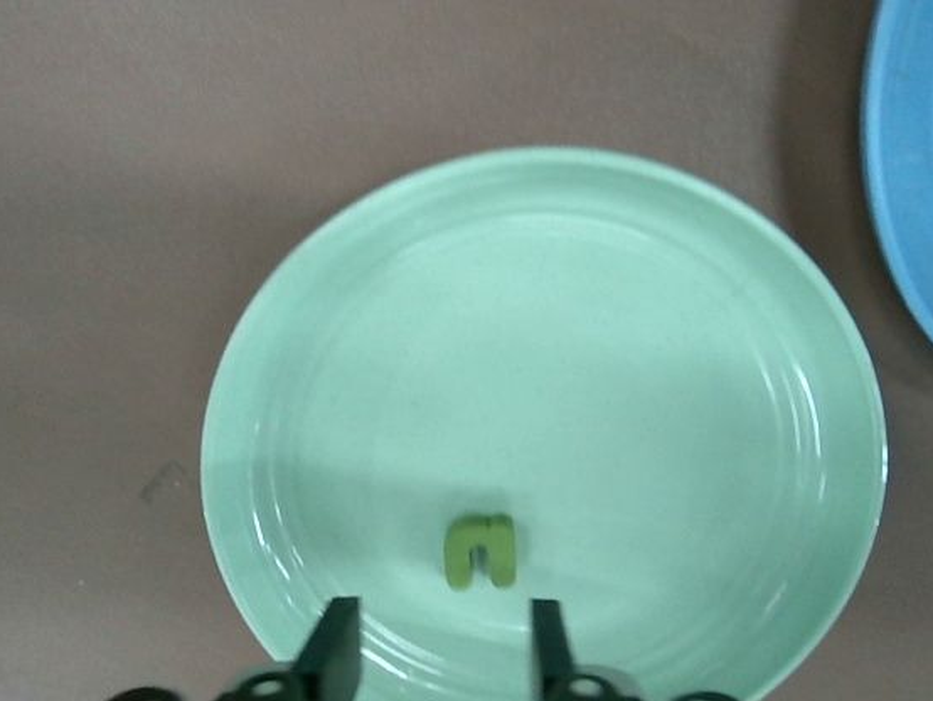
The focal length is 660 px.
the green letter forward offset from the jaw tips along the approach axis: 4.6 cm
pre-approach fingertip alignment for the green plate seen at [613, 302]: right: 4.9 cm, then up: 9.2 cm
Cam-frame end effector up/down to face the green letter: up
gripper lateral delta to the green letter: right: 0.9 cm
